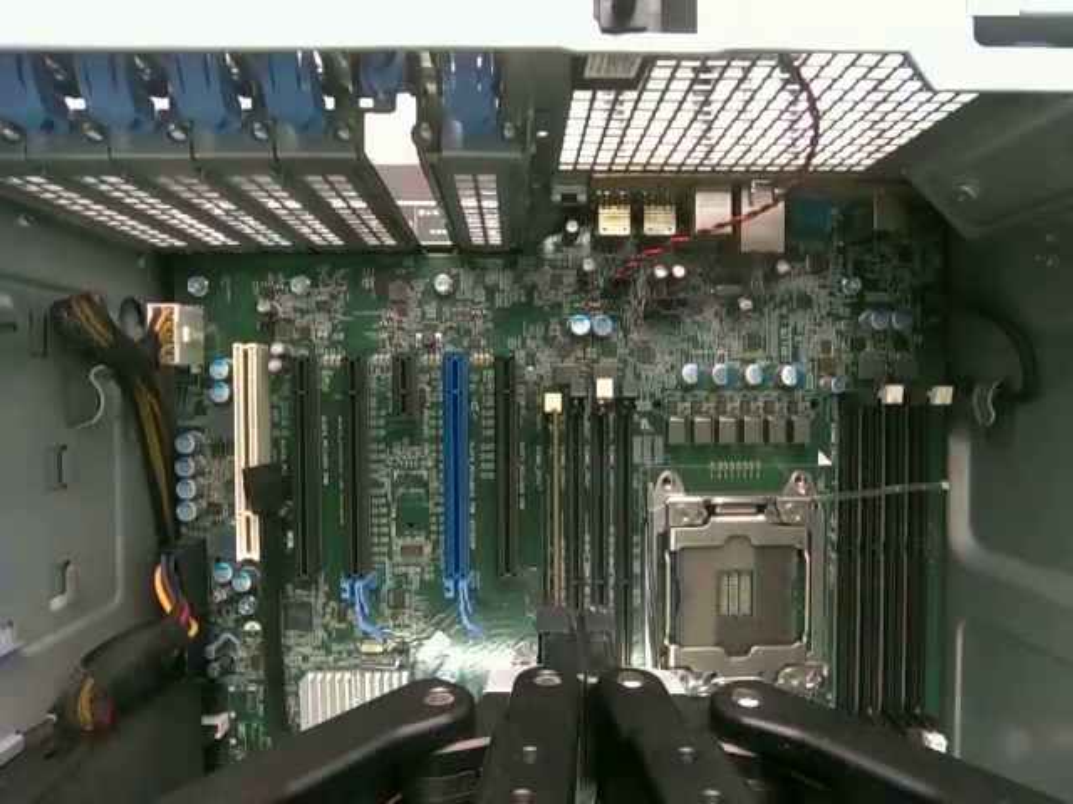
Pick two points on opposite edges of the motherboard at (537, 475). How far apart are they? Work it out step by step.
True size ≈ 31.6 cm
Edges: (183, 497), (943, 451)
Size in pixels = √((943 − 183)² + (497 − 451)²) = 761 px
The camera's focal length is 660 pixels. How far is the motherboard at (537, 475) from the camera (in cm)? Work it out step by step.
Depth = focal length × true size / size in pixels = 660 × 31.6 / 761 = 27.4 cm
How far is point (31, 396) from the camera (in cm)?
20.1
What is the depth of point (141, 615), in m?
0.255
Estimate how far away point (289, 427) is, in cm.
27.2
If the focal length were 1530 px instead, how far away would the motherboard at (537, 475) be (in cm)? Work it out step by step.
Depth = focal length × true size / size in pixels = 1530 × 31.6 / 761 = 63.5 cm
